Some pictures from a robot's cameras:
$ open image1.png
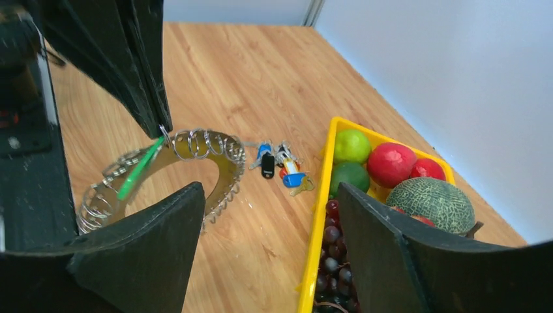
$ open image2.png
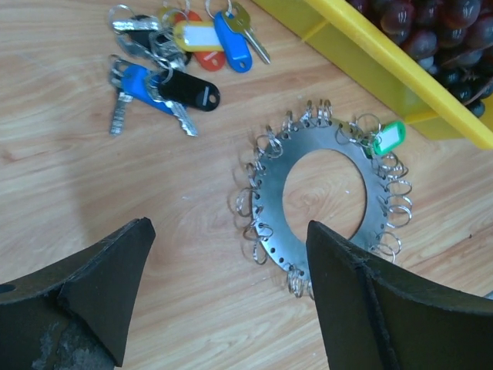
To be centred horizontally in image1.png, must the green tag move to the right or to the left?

Right.

